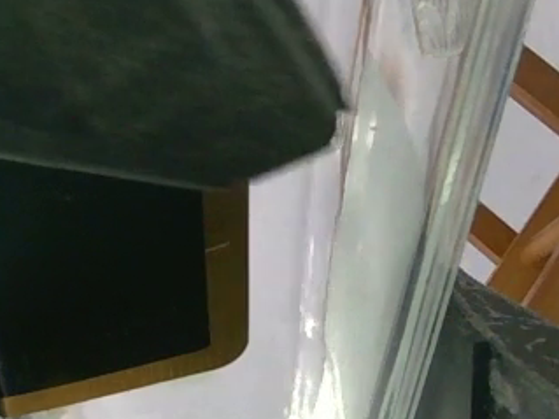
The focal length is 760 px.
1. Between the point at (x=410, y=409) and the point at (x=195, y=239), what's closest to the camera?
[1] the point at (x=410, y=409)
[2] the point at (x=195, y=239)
[2]
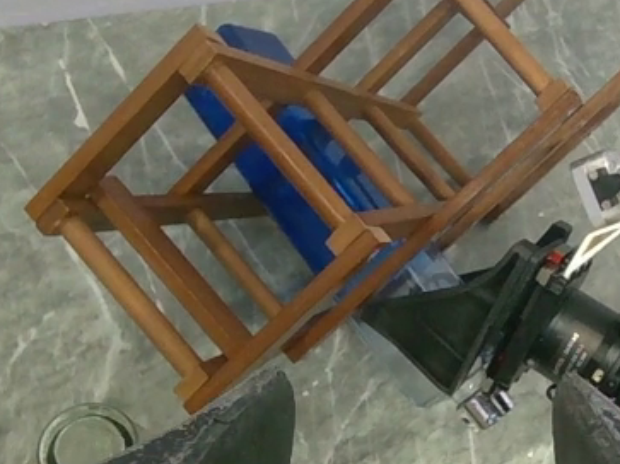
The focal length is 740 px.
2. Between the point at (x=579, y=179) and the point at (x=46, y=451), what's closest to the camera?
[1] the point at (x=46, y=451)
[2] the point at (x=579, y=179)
[2]
